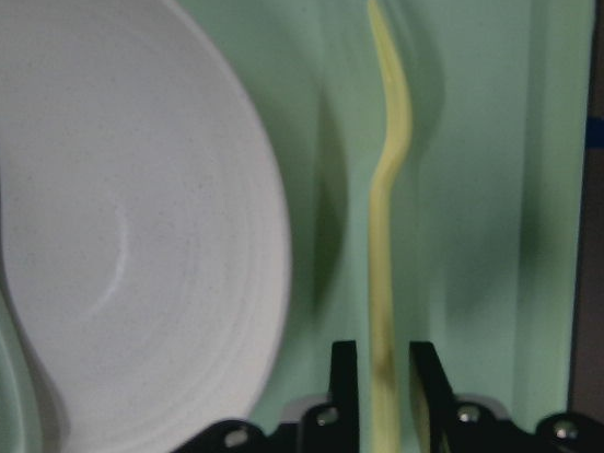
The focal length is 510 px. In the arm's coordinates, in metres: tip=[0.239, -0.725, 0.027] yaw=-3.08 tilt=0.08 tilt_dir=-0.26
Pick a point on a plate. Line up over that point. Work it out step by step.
Plate: at (143, 225)
Going straight down, the gripper lands at: (382, 361)
Error right in the image ≈ -0.081 m
Error up in the image ≈ 0.046 m
Image right, in the arm's axes = (cos(yaw), sin(yaw)) = (cos(-3.08), sin(-3.08)) = (-0.998, -0.062)
Image up, in the arm's axes = (-sin(yaw), cos(yaw)) = (0.062, -0.998)
Move = error right * image right + error up * image up = -0.081 * (-0.998, -0.062) + 0.046 * (0.062, -0.998) = (0.084, -0.041) m
Target = tip + move = (0.239, -0.725) + (0.084, -0.041) = (0.323, -0.766) m
Distance to move = sqrt(0.084^2 + (-0.041)^2) = 0.093 m
Lined up before the move (within 0.02 m)? 0.093 >= 0.02, so no
